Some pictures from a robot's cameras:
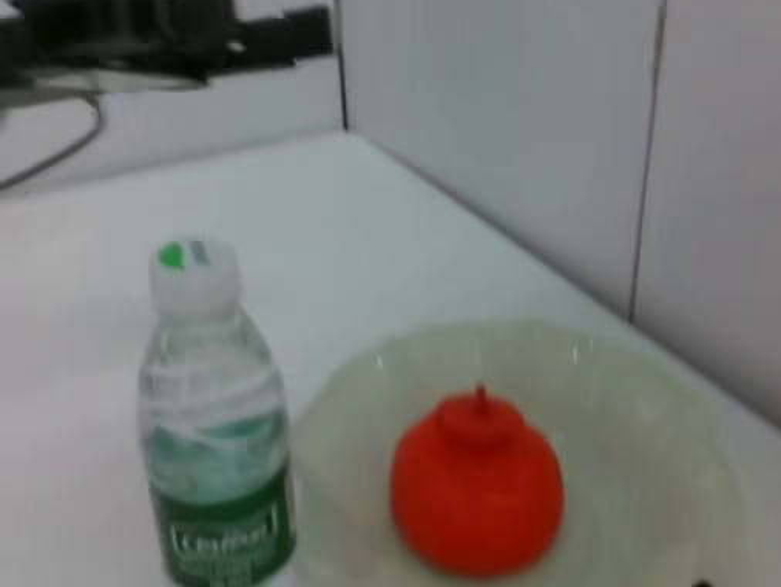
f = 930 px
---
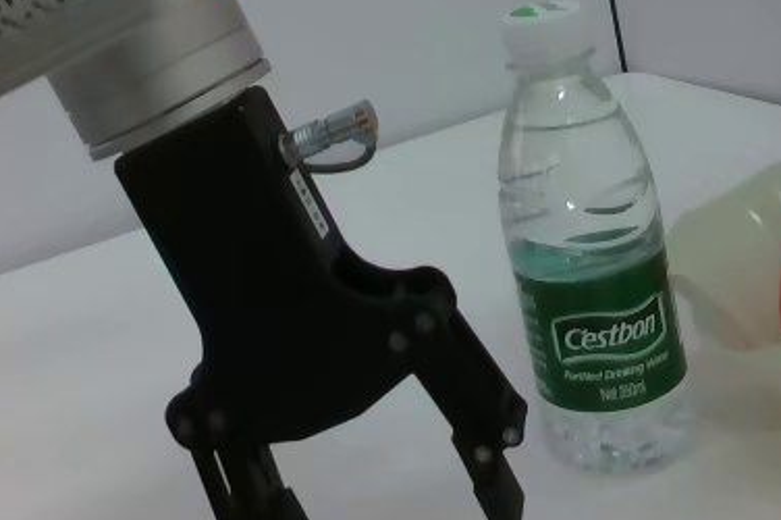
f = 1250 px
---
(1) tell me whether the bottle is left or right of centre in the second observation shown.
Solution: right
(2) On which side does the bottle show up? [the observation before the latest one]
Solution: left
